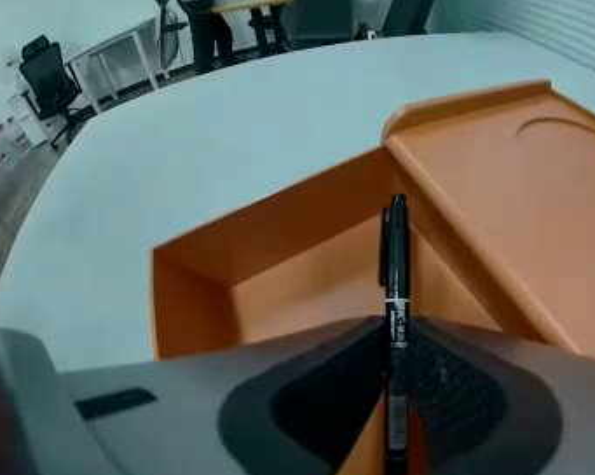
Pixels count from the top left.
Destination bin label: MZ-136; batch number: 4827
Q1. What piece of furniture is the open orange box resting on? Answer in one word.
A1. Table

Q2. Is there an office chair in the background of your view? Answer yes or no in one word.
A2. Yes

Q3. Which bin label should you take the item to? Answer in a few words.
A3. Bin MZ-136

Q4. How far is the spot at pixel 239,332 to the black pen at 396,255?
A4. 104 mm

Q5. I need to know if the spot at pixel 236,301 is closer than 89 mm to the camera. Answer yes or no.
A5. No

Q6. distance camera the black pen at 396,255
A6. 113 mm

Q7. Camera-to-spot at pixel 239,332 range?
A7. 163 mm

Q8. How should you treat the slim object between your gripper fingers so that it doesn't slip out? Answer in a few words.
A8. Keep a steady, gentle grip

